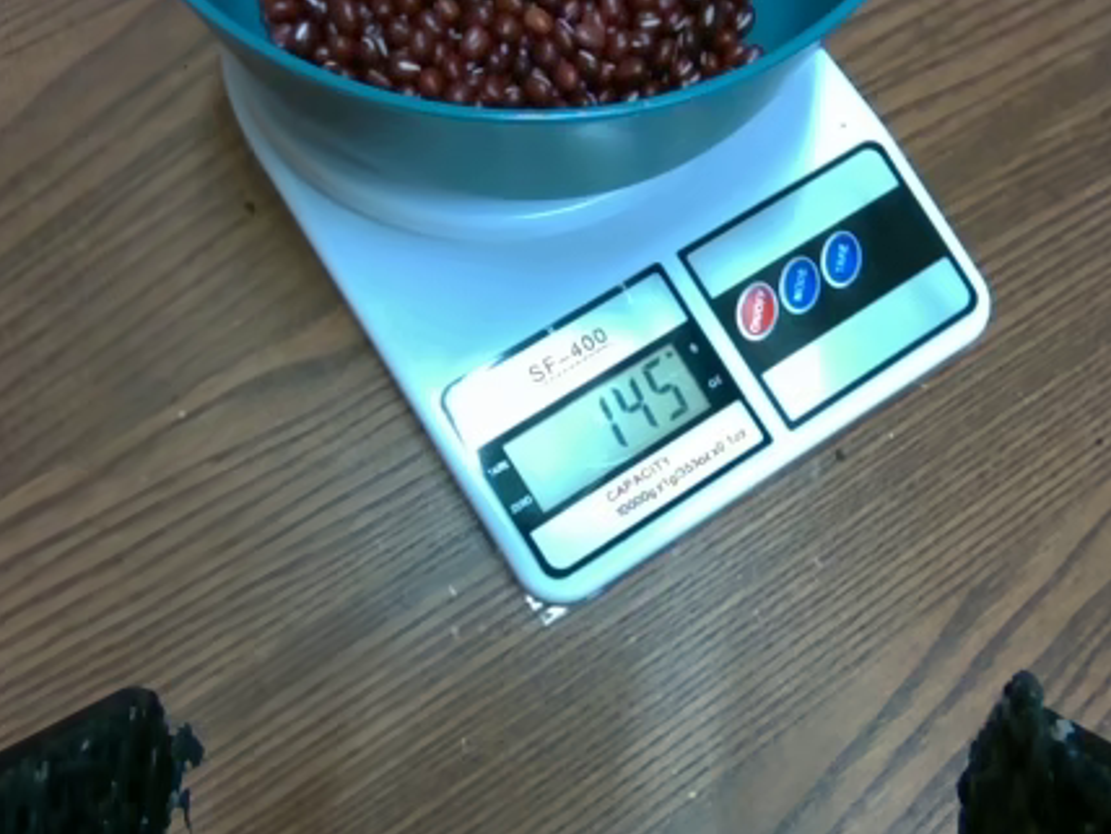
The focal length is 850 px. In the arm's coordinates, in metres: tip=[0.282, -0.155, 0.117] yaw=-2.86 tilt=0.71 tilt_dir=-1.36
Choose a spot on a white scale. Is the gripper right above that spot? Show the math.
White scale: at (634, 336)
Where the gripper would land: (557, 695)
Offset right in the picture ≈ 0.018 m
Offset up in the picture ≈ 0.091 m
Picture right, in the arm's axes = (cos(yaw), sin(yaw)) = (cos(-2.86), sin(-2.86)) = (-0.961, -0.278)
Picture up, in the arm's axes = (-sin(yaw), cos(yaw)) = (0.278, -0.961)
Move = offset right × picture right + offset up × picture up = 0.018 × (-0.961, -0.278) + 0.091 × (0.278, -0.961) = (0.008, -0.092) m
New position = tip + move = (0.282, -0.155) + (0.008, -0.092) = (0.290, -0.247) m
Length of the move = √(0.008² + (-0.092)²) = 0.092 m
Lined up (within 0.02 m)? 0.092 ≥ 0.02, so no
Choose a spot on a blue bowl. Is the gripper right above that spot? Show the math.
Blue bowl: at (491, 151)
Where the gripper would land: (557, 695)
Offset right in the picture ≈ -0.015 m
Offset up in the picture ≈ 0.099 m
Picture right, in the arm's axes = (cos(yaw), sin(yaw)) = (cos(-2.86), sin(-2.86)) = (-0.961, -0.278)
Picture up, in the arm's axes = (-sin(yaw), cos(yaw)) = (0.278, -0.961)
Move = offset right × picture right + offset up × picture up = -0.015 × (-0.961, -0.278) + 0.099 × (0.278, -0.961) = (0.042, -0.091) m
New position = tip + move = (0.282, -0.155) + (0.042, -0.091) = (0.324, -0.246) m
Length of the move = √(0.042² + (-0.091)²) = 0.100 m
Lined up (within 0.02 m)? 0.100 ≥ 0.02, so no
